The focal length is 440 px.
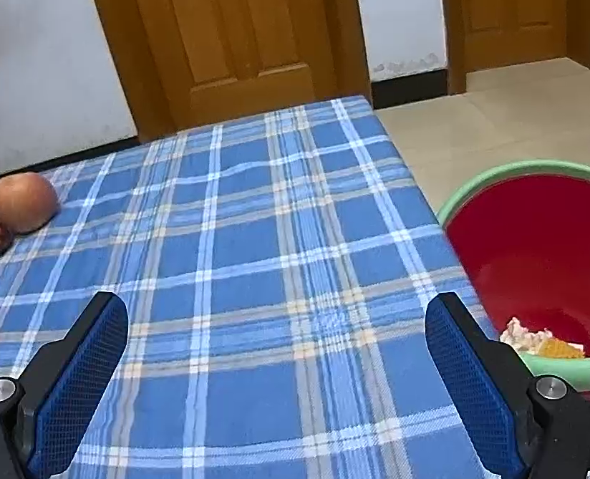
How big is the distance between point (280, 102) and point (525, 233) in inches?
65.34

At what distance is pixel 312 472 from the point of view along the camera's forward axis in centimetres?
20.6

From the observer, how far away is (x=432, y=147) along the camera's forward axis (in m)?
1.485

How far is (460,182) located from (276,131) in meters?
0.956

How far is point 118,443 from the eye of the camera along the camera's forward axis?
0.231 meters

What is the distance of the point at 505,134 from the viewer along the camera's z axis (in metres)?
1.464

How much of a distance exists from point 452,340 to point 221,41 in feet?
6.213

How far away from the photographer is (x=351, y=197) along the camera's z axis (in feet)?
1.242

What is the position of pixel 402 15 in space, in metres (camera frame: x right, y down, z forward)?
(0.435, -0.869, 1.547)

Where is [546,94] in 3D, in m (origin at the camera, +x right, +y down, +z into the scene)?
(1.117, -0.600, 1.642)

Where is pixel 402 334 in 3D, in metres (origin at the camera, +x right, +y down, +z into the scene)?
(0.066, 0.059, 0.262)

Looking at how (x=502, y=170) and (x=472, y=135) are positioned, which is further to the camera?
(x=472, y=135)

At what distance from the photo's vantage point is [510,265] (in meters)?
0.446

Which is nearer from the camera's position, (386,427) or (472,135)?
(386,427)

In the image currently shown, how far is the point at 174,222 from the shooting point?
401 millimetres

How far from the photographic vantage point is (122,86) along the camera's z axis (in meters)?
1.584

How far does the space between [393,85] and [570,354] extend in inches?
59.72

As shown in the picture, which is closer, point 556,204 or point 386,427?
point 386,427

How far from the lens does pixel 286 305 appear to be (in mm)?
301

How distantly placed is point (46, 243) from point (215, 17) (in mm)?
1573

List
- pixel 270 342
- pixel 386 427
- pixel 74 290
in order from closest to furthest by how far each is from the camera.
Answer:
pixel 386 427, pixel 270 342, pixel 74 290

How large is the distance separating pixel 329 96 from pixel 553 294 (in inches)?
65.13

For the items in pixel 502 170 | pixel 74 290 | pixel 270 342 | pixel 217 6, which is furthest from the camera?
pixel 217 6
